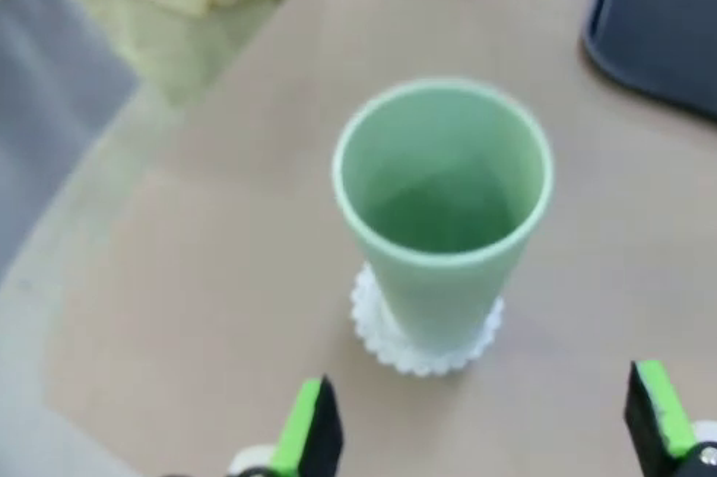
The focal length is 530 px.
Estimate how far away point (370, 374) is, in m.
0.326
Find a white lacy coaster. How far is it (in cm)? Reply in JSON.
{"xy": [383, 339], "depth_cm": 33.6}
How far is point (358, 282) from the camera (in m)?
0.356
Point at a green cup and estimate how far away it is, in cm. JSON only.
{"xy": [441, 164], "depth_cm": 27.2}
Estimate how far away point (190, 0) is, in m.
0.543
